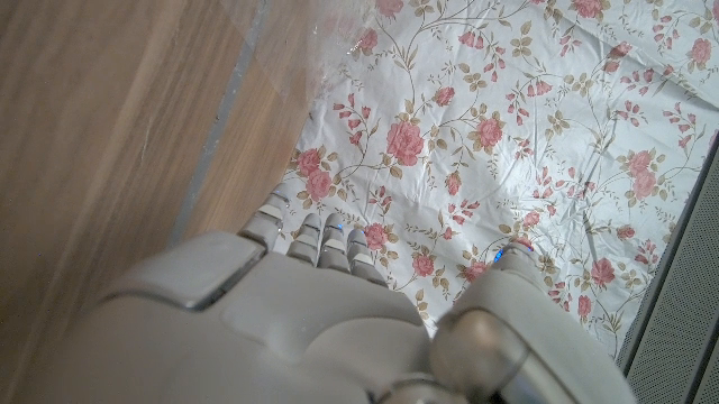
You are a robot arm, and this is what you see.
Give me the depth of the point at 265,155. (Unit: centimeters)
That's 35.6 cm.

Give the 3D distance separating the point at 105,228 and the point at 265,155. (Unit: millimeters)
About 218 mm.

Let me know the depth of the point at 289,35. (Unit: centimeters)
That's 28.8 cm.

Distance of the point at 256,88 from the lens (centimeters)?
Somewhere near 26.4 cm.

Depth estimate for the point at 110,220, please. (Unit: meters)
I'd estimate 0.157 m.

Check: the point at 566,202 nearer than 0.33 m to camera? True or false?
False.

